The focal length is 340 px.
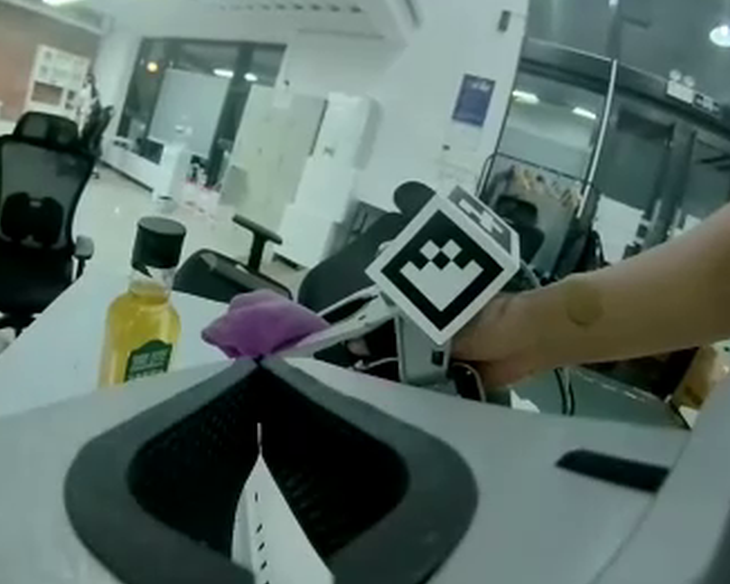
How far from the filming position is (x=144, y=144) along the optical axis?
4.07 metres

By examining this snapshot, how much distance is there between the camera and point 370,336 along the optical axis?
0.816ft

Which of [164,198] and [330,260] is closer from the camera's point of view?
[330,260]

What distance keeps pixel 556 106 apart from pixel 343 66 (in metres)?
2.11

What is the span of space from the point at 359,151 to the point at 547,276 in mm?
2067

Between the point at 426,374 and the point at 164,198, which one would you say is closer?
the point at 426,374

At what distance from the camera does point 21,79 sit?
2.59m

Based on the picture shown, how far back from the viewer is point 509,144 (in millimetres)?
3013

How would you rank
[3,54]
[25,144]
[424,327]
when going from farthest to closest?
[3,54]
[25,144]
[424,327]

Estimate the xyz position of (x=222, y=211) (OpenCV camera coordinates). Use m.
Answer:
(-1.470, -0.814, 3.286)

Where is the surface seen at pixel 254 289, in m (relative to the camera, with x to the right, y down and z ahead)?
(-0.286, 0.002, 0.875)

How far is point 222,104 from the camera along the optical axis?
12.283 ft

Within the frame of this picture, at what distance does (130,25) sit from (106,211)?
3.47 metres

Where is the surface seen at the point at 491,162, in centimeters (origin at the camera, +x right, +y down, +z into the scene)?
(118.8, -109.6, 300.0)

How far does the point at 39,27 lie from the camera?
7.859 ft

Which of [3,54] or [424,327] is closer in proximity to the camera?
[424,327]

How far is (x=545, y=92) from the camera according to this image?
283.4cm

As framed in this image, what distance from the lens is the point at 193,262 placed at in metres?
1.19

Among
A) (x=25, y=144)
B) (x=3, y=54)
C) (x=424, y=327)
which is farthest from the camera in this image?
(x=3, y=54)

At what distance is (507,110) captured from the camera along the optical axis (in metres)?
2.87

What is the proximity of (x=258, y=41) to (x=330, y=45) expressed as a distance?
107.4 cm

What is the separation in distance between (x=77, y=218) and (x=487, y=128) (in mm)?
3969

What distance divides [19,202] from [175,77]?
4090 mm
